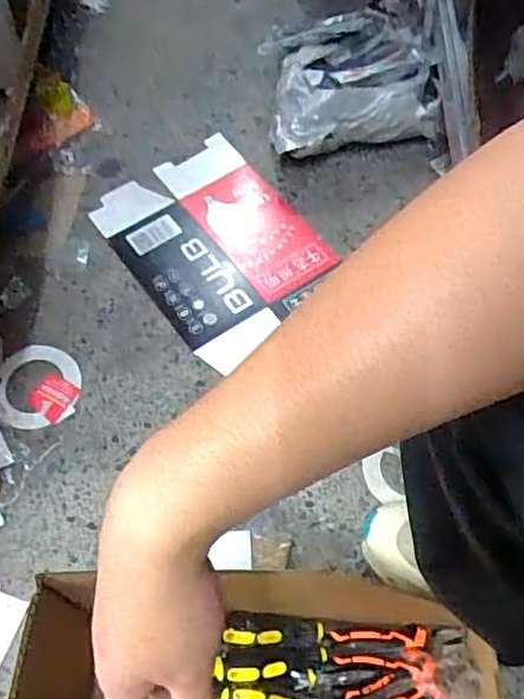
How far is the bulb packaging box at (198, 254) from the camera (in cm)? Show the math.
Edges: (115, 188), (262, 341)
True size ~ 29.8 cm
Size in the image = sqrt((262 - 115)**2 + (341 - 188)**2) = 212 px
Focal length ~ 690 px
Depth = focal length * true size / size in the image = 690 * 29.8 / 212 = 97.0 cm
